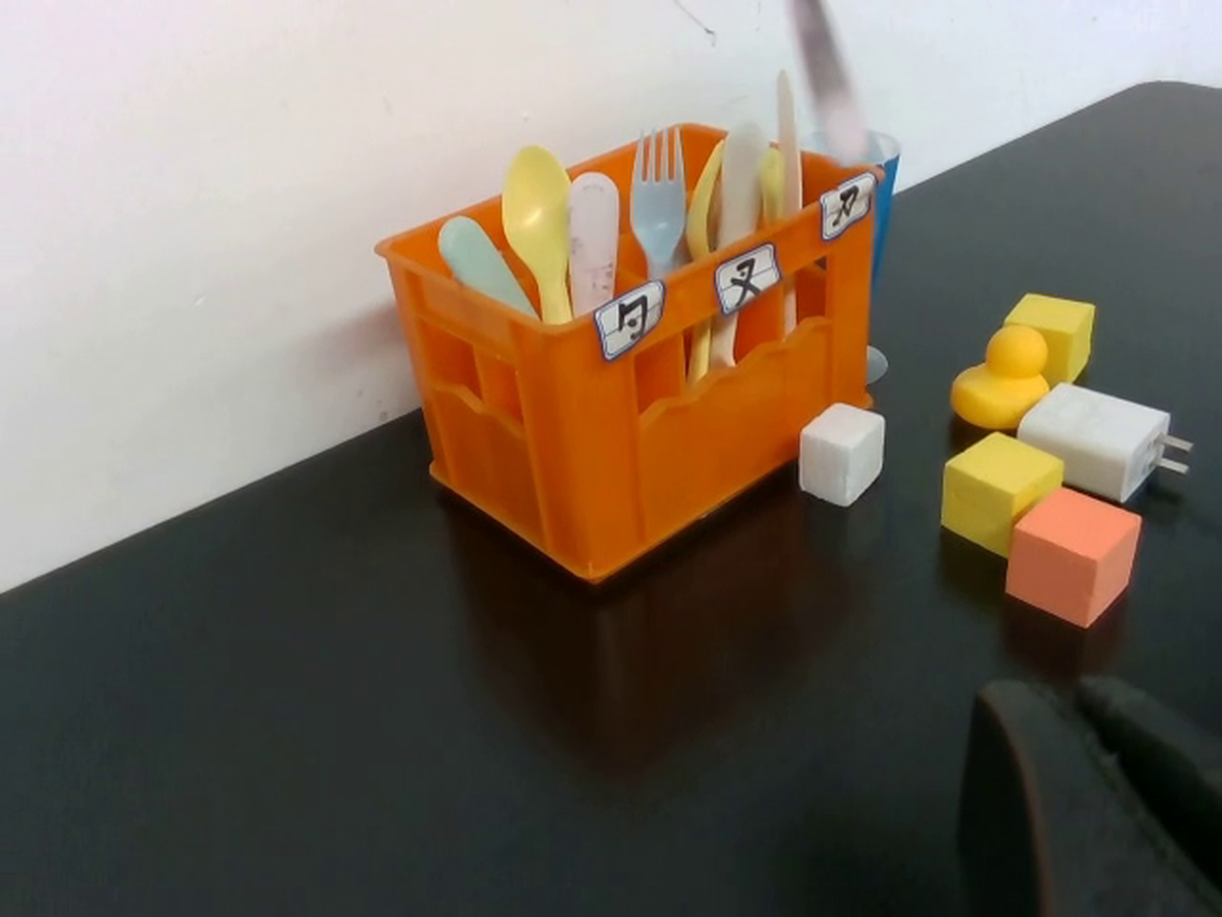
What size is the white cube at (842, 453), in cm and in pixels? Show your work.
Physical size: about 5.0 cm
Endpoints: (842, 404), (842, 505)
Size in the image = 505 - 404 = 101 px
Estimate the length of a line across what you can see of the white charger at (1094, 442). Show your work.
Physical size: about 7.7 cm
Endpoints: (1022, 421), (1187, 470)
Size in the image = sqrt((1187 - 1022)^2 + (470 - 421)^2) = 172 px
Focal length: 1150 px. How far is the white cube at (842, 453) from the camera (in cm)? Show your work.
Distance = focal length * physical size / size in the image = 1150 * 5.0 / 101 = 56.9 cm
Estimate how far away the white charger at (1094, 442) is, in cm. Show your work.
Distance = focal length * physical size / size in the image = 1150 * 7.7 / 172 = 51.5 cm
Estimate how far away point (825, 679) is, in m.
0.458
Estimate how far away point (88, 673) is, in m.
0.514
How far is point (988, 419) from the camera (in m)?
0.582
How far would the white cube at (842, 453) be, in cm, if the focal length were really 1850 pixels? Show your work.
Distance = focal length * physical size / size in the image = 1850 * 5.0 / 101 = 91.6 cm
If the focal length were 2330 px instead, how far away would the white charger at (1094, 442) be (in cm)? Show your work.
Distance = focal length * physical size / size in the image = 2330 * 7.7 / 172 = 104.3 cm
